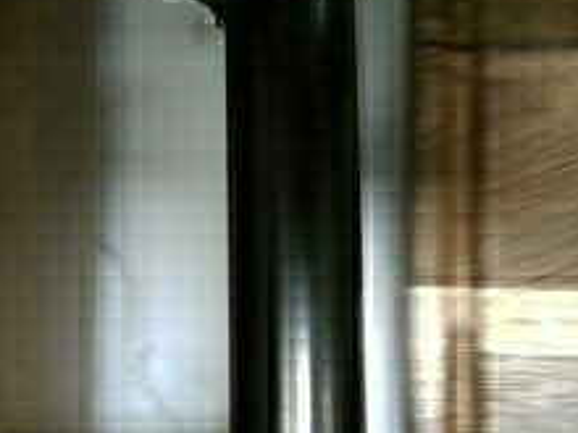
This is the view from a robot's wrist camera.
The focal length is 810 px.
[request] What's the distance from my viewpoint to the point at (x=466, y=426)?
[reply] About 18.6 cm.
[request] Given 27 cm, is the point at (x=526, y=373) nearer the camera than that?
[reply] Yes.
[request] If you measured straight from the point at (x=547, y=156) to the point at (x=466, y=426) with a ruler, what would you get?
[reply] Looks like 6.5 cm.
